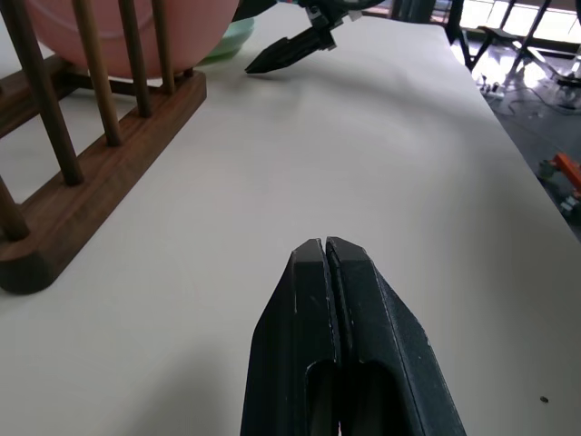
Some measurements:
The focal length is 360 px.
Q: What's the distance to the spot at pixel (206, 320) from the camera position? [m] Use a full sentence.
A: The distance from the camera to the spot at pixel (206, 320) is 0.14m.
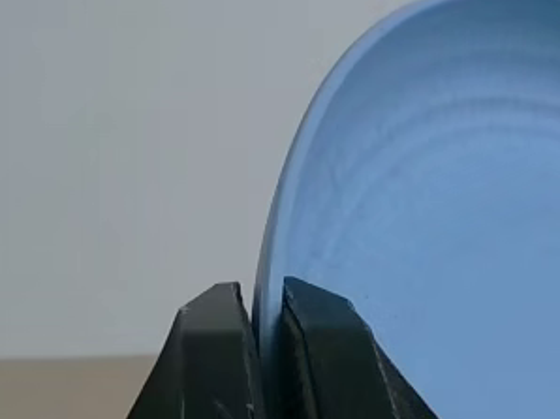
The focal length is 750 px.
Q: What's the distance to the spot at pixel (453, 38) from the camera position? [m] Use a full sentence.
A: The distance from the camera to the spot at pixel (453, 38) is 0.16m.
